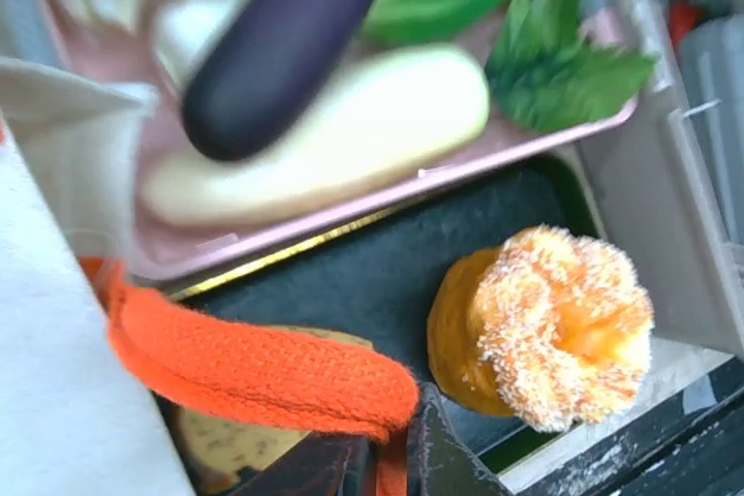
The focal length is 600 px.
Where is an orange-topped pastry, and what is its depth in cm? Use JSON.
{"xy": [553, 322], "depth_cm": 34.4}
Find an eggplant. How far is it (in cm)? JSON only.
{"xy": [282, 43], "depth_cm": 26.2}
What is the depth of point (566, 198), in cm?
42.1
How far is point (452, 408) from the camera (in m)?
0.392
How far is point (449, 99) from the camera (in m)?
0.329
